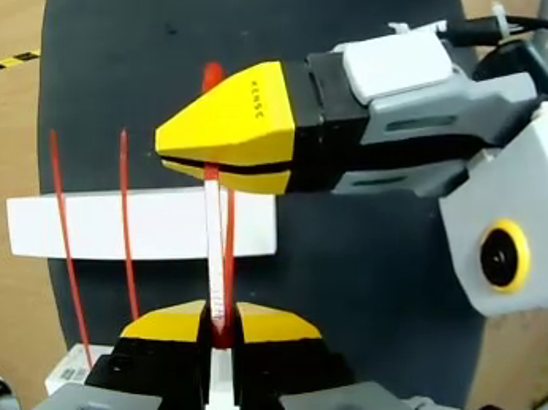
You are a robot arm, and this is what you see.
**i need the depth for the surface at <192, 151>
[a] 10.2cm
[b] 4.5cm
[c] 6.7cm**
a

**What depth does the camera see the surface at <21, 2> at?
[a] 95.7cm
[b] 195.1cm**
a

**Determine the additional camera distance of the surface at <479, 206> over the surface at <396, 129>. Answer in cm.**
2.1cm

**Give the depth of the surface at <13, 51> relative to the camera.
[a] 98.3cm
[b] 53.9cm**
a

